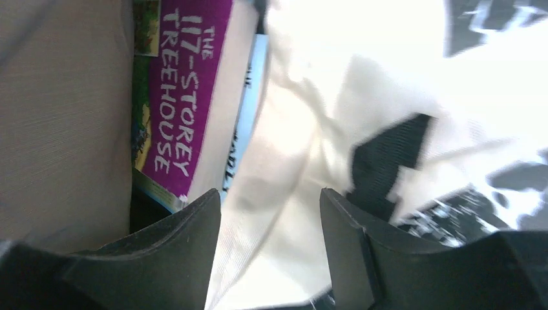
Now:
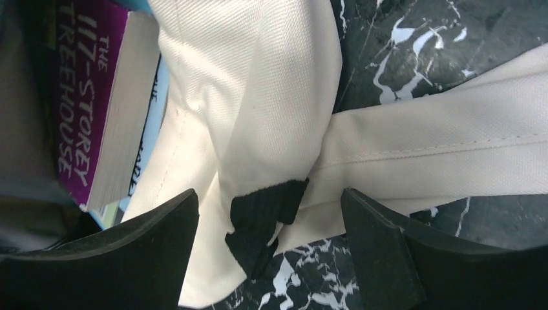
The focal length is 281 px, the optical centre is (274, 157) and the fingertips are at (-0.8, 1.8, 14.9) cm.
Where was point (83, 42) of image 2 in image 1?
[186, 40]
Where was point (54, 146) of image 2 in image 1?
[151, 147]
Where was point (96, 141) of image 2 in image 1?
[200, 129]
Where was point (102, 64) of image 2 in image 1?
[206, 52]
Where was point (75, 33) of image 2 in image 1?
[178, 34]
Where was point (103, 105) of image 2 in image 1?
[208, 90]
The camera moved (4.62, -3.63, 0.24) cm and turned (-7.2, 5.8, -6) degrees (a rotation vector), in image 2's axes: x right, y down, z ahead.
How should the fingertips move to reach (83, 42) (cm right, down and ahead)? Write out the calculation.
Same point in image 1: (186, 40)
Lens distortion: small
With the camera's turn undone = (186, 40) rotated by (7.2, -5.8, 6) degrees = (163, -21)
Shift in x = 163 − 83 = 80 px
Pixels from centre = 163 − 274 = -111 px
Depth = (focal length × move right − pixels from centre × move ahead) / shift = (281 × 4.62 − (-111) × 0.24) / 80 = (1298.22 − (-26.64)) / 80 = 1324.86 / 80 = 16.6 cm
Right of the camera ≈ -11.5 cm
Down from the camera ≈ -6.9 cm
Offset = (right, down, depth) − fingertips = (-11.5, -6.9, 16.6) − (-0.8, 1.8, 14.9) = (-10.7, -8.7, 1.7) cm
Is that point where the fingertips would close? no
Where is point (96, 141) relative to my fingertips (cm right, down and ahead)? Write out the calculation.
Same point in image 1: (200, 129)
Lens distortion: small
With the camera's turn undone = (200, 129) rotated by (7.2, -5.8, 6) degrees = (172, 82)
Shift in x = 172 − 96 = 76 px
Pixels from centre = 172 − 274 = -102 px
Depth = (focal length × move right − pixels from centre × move ahead) / shift = (281 × 4.62 − (-102) × 0.24) / 76 = (1298.22 − (-24.48)) / 76 = 1322.7 / 76 = 17.4 cm
Right of the camera = (x − centre x) × depth / focal length = (96 − 274) × 17.4 / 281 = -11.0 cm
Down from the camera = (y − centre y) × depth / focal length = (141 − 157) × 17.4 / 281 = -1.0 cm
Offset = (right, down, depth) − fingertips = (-11.0, -1.0, 17.4) − (-0.8, 1.8, 14.9) = (-10.2, -2.8, 2.5) cm
Is that point where the fingertips would close? no
